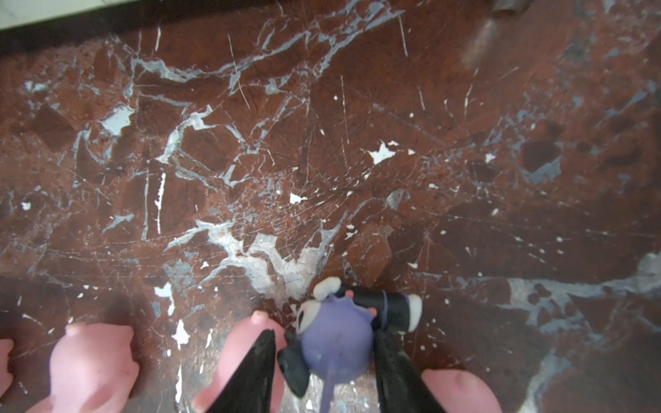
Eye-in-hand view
Looking through the camera, which side of the figurine located at (x=95, y=367) does the pig located at (x=244, y=333) sit on, left or right?
(A) left (B) right
(B)
Supposing the image were spun a quarter turn four times, would the figurine located at (x=95, y=367) lie to the right or left of the pig located at (x=244, y=333)?
(A) right (B) left
(B)
